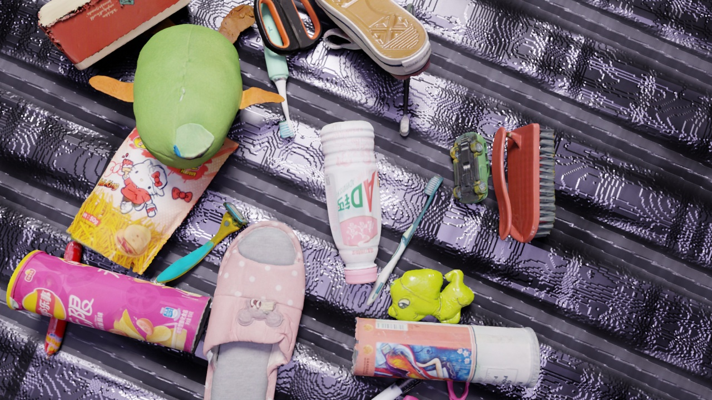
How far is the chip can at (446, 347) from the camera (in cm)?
61.5
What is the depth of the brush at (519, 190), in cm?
63.9
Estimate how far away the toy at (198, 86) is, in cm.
61.5
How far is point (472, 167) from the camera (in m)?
0.629
